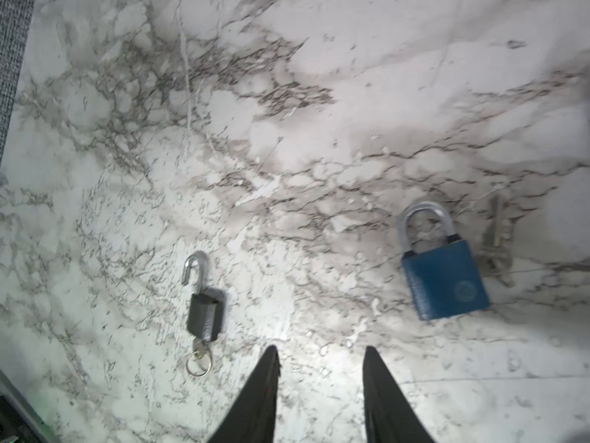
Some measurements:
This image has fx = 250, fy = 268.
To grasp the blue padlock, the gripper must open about 3.6cm.
